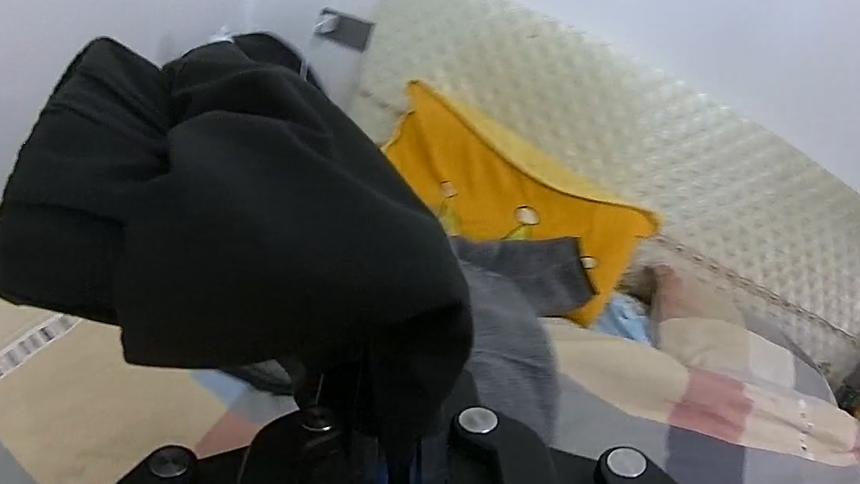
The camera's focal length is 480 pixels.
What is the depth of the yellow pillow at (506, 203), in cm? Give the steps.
Physical size ~ 58.0 cm
Opposite edges: (392, 136), (622, 271)
Size in pixels = sqrt((622 - 392)**2 + (271 - 136)**2) = 267 px
Depth = focal length * physical size / size in pixels = 480 * 58.0 / 267 = 104.3 cm
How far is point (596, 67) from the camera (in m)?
1.009
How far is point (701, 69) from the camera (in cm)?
97.7
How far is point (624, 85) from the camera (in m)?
0.997
